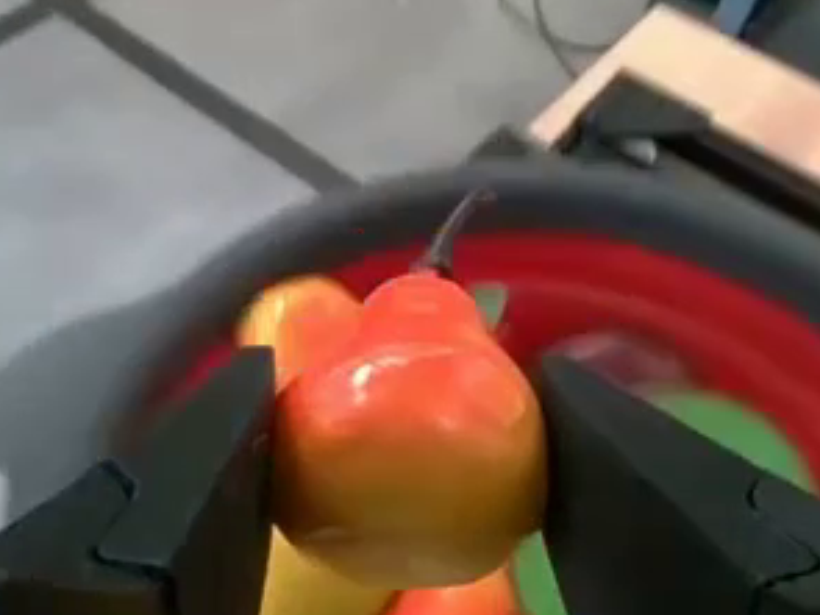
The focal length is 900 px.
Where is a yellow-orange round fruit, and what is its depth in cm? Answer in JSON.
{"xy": [304, 313], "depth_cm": 18.3}
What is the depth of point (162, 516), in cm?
6.6
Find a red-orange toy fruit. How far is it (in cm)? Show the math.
Pixel: (410, 480)
Opposite edges: (277, 444), (521, 375)
Apparent size = √((521 − 277)² + (444 − 375)²) = 254 px
Actual size ≈ 2.6 cm
Distance from the camera = focal length × actual size ÷ apparent size = 900 × 2.6 ÷ 254 = 9.2 cm
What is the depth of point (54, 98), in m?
1.725
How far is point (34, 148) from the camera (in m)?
1.642
